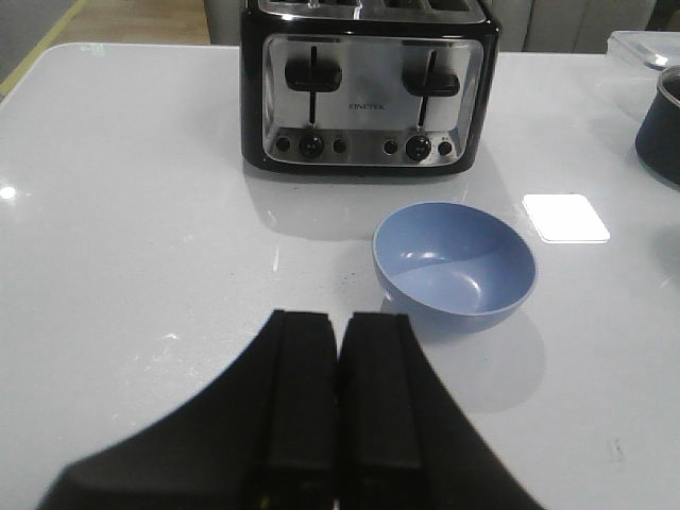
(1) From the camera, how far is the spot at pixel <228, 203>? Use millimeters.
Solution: Roughly 552 mm from the viewpoint.
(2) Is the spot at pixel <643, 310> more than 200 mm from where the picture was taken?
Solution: yes
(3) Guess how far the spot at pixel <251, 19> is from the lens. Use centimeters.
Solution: It's 48.9 cm away.
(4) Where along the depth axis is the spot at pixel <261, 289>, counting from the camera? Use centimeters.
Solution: The camera is 46.2 cm from the spot at pixel <261, 289>.
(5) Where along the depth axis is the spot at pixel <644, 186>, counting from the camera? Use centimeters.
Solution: It's about 62.3 cm away.
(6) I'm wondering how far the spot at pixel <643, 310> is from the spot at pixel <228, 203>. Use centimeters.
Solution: Just about 41.1 cm.
